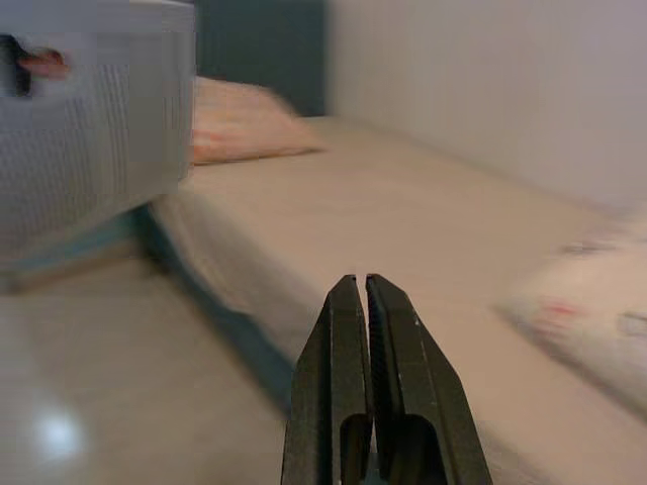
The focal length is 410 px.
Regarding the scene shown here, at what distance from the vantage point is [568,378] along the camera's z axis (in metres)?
0.529

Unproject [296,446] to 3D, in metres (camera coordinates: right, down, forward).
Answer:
(-0.004, 0.033, 0.066)

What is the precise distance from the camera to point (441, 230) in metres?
0.862

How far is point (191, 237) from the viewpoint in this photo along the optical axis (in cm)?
105.0

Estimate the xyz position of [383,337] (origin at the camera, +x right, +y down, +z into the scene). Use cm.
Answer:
(1.2, 2.0, 8.2)

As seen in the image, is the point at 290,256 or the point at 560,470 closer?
the point at 560,470

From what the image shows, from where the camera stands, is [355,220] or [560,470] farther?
[355,220]

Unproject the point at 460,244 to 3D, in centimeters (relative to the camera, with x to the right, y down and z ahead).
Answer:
(27.6, 0.9, 82.6)

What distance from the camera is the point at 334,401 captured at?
7.1cm

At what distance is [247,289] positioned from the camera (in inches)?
31.81

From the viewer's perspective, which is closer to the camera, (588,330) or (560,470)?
(560,470)

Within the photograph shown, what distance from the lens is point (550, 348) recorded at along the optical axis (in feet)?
1.868

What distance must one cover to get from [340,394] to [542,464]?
0.470 metres

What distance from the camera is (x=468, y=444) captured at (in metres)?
0.065

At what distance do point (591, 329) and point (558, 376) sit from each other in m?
0.073

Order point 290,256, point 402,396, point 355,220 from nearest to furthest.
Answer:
point 402,396 < point 290,256 < point 355,220

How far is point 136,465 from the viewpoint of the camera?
2.832ft

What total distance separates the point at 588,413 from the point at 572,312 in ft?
0.415

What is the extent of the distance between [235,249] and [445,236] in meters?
0.440

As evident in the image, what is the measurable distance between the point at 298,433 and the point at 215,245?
914 mm

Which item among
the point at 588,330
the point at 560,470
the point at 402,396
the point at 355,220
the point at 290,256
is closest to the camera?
the point at 402,396

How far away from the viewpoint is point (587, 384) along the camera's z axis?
0.523 meters
